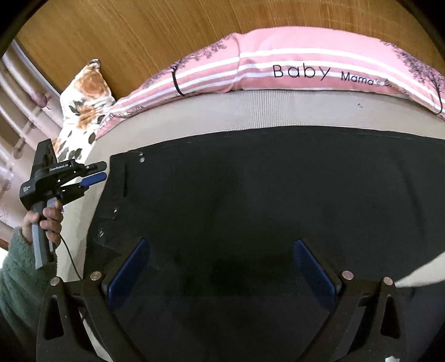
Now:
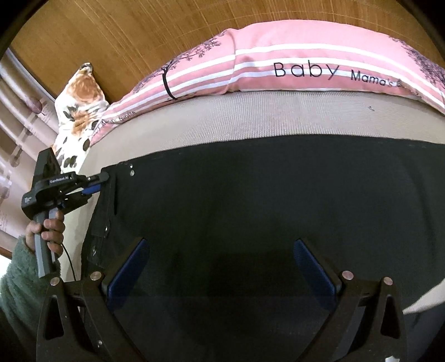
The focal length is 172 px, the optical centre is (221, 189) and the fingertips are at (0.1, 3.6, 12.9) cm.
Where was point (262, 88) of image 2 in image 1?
[262, 87]
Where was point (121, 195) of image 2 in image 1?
[130, 180]
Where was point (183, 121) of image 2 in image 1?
[190, 115]
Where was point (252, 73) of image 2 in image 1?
[254, 73]
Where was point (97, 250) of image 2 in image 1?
[104, 232]
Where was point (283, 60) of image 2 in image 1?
[281, 63]
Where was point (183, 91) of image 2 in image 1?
[190, 88]
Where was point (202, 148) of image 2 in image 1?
[207, 138]
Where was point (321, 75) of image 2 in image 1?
[315, 76]
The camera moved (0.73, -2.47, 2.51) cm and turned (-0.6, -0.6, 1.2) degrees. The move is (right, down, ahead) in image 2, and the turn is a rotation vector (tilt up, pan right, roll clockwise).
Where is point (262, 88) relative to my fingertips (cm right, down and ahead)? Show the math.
Same point in image 1: (262, 87)
Lens distortion: too large to triangulate
Depth by eye ≈ 22.5 cm
Right of the camera ≈ 6.3 cm
Down from the camera ≈ -15.3 cm
From the fingertips = (right, down, depth) - fingertips = (6.3, -15.3, 22.5) - (0.1, 3.6, 12.9) = (6.2, -18.9, 9.6) cm
Between the fingers? no
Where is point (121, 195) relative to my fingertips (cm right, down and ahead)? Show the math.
Same point in image 1: (130, 180)
Lens distortion: too large to triangulate
Depth by eye ≈ 24.0 cm
Right of the camera ≈ -15.9 cm
Down from the camera ≈ 1.1 cm
From the fingertips = (right, down, depth) - fingertips = (-15.9, 1.1, 24.0) - (0.1, 3.6, 12.9) = (-16.0, -2.5, 11.1) cm
Between the fingers? no
